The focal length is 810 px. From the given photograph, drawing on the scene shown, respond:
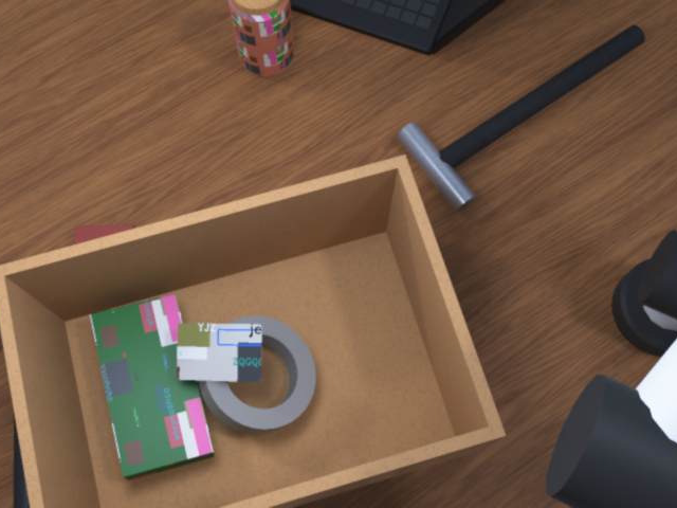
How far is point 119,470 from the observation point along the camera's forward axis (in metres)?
0.803

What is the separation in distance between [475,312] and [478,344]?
0.034 meters

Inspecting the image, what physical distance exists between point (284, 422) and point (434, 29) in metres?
0.494

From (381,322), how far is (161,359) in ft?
0.757

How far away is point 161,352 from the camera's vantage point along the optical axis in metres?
0.801

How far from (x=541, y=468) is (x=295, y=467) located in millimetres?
245

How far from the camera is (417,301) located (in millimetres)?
816

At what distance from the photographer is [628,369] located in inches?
33.19

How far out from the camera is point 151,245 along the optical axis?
726mm

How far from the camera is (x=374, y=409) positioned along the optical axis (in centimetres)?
82.5

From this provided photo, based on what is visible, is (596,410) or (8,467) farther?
(8,467)

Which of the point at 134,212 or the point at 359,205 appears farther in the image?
the point at 134,212

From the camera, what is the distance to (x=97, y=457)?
807mm

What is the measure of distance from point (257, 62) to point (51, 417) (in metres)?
0.449

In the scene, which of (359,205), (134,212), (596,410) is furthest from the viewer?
(134,212)

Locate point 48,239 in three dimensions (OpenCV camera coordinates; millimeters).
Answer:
(-321, -16, 884)

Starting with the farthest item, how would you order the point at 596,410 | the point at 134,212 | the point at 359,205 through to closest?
1. the point at 134,212
2. the point at 359,205
3. the point at 596,410

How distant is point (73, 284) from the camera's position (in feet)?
2.490

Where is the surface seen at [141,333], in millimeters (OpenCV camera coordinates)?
(-198, 80, 805)

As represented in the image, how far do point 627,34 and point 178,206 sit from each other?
1.815 ft

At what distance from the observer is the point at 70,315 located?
84.0cm

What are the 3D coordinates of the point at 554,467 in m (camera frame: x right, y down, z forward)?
(0.127, 0.126, 0.479)
